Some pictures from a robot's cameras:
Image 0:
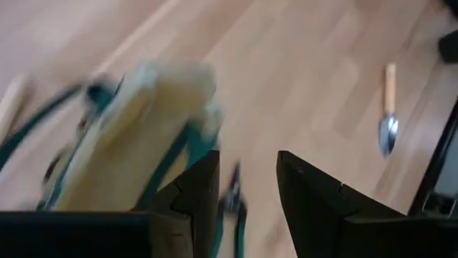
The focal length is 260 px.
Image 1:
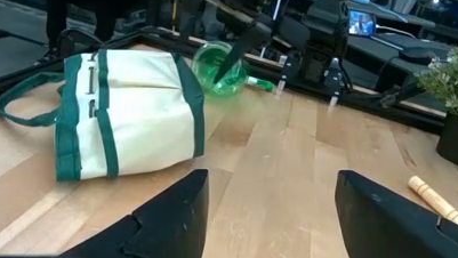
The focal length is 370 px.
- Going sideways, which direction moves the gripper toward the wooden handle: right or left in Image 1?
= right
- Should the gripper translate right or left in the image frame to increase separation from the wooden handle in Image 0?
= right
